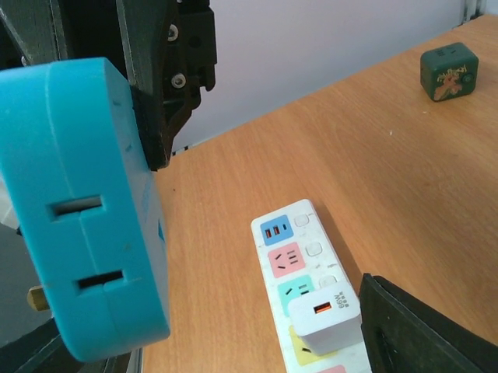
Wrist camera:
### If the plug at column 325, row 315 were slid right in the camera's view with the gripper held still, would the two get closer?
no

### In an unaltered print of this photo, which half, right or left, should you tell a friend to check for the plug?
right

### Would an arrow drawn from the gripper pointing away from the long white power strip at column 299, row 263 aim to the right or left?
left

